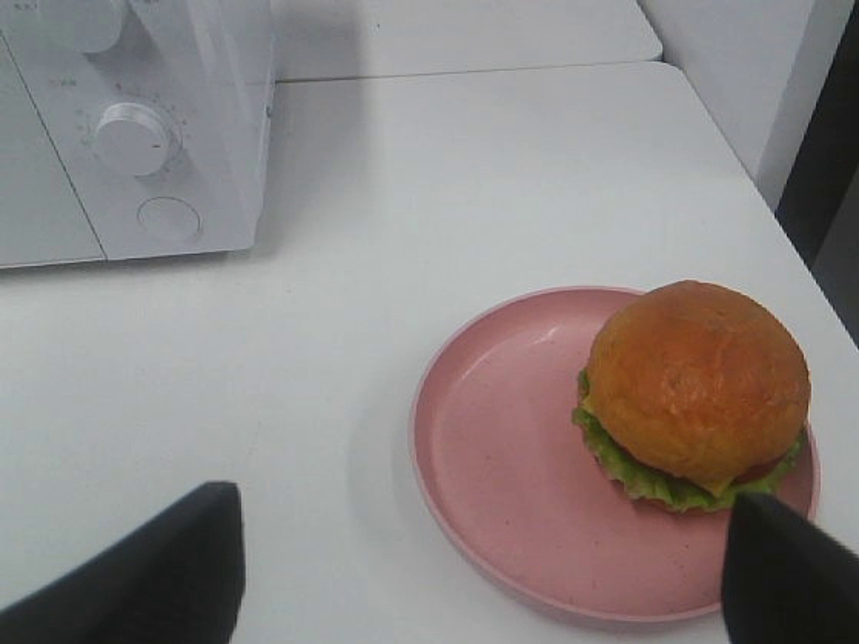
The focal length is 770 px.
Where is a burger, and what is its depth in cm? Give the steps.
Pixel: (695, 392)
Endpoints: (578, 381), (806, 413)
Span in the image = sqrt((806 - 578)**2 + (413 - 381)**2) = 230 px
Actual span ~ 10.2 cm
Depth = focal length * actual span / span in the image = 770 * 10.2 / 230 = 34.1 cm
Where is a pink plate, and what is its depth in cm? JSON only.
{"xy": [507, 478], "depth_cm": 38.3}
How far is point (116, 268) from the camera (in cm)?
50.0
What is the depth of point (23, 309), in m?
0.475
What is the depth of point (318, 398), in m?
0.425
